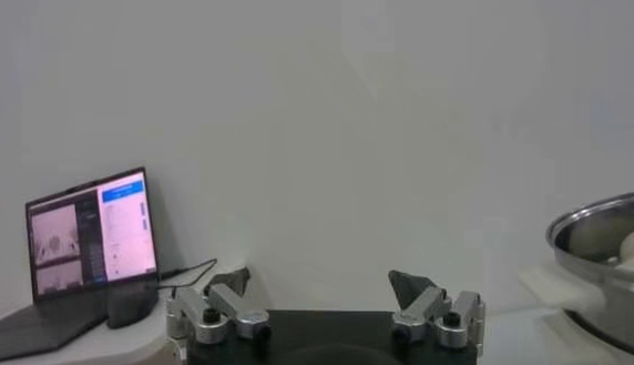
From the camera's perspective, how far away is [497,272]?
2.202 feet

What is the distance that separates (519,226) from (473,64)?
0.297m

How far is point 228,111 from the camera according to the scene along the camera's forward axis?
0.748 metres

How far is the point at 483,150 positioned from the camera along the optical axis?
0.652 metres

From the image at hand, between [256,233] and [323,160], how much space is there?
0.211m

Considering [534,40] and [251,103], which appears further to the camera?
[251,103]

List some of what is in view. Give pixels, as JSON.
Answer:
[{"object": "steamer", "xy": [604, 259]}]

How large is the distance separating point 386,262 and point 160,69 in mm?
618

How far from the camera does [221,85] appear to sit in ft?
2.446

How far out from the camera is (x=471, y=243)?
0.675m

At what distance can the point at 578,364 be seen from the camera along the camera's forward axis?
34.0cm

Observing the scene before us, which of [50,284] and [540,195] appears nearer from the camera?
[540,195]

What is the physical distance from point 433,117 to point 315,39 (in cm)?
26.5

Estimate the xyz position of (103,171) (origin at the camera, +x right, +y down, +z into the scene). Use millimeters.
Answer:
(-496, -26, 830)

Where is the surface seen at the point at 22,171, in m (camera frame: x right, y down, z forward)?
(-0.731, -0.028, 0.878)

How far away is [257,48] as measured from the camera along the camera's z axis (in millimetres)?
720

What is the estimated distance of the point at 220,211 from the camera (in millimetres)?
778

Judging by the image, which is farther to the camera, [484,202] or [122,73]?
[122,73]
